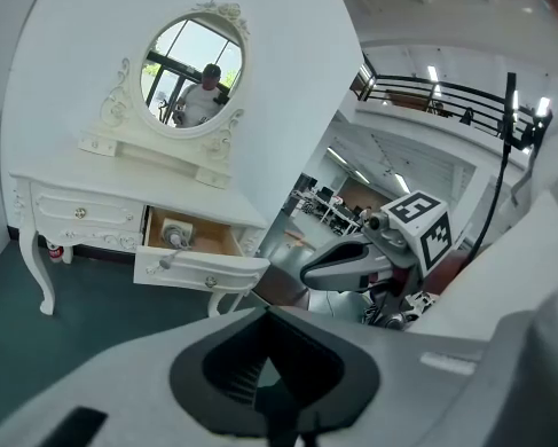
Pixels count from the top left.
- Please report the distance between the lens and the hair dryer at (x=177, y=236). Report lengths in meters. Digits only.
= 0.45
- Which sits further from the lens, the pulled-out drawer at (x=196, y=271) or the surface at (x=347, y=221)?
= surface at (x=347, y=221)
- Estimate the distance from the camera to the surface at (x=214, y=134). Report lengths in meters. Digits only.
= 0.79
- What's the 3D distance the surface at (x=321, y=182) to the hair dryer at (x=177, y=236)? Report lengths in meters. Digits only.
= 5.93
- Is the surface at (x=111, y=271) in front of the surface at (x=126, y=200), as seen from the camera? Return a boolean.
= False
